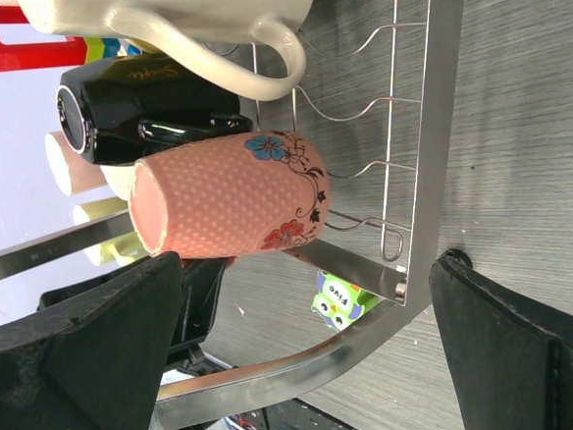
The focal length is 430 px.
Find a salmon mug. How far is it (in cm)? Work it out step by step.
Pixel: (228, 200)
Edges: (130, 210), (328, 182)
Size in pixels = sqrt((328 - 130)^2 + (210 - 182)^2) = 200 px
Real size ≈ 12.0 cm
Distance from the camera = focal length * real size / size in pixels = 430 * 12.0 / 200 = 25.8 cm
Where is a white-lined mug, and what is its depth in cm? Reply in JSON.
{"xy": [173, 9], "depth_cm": 20.5}
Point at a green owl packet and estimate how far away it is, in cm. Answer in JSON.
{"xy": [343, 301], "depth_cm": 36.6}
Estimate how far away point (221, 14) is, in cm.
22.3
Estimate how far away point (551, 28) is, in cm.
21.3
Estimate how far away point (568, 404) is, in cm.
7.0
